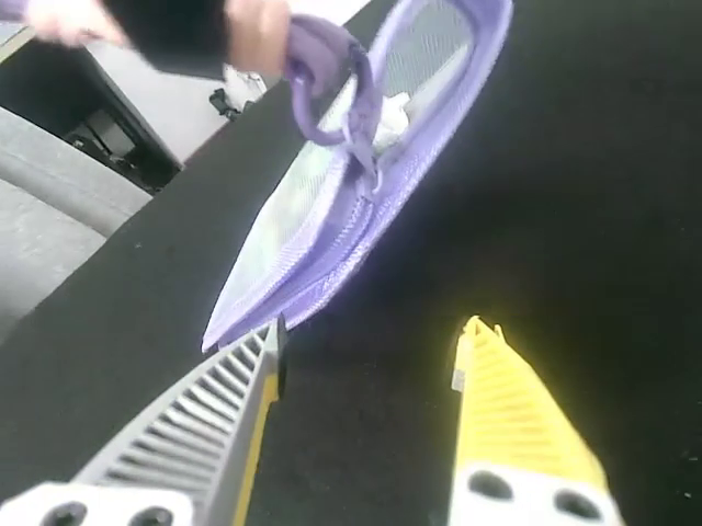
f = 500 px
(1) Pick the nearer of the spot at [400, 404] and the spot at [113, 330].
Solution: the spot at [400, 404]
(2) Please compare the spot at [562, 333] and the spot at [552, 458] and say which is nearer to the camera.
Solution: the spot at [552, 458]
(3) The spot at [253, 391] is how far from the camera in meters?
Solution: 0.104 m
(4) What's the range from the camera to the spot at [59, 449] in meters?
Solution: 0.337 m
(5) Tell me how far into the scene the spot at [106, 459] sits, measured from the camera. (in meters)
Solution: 0.082 m
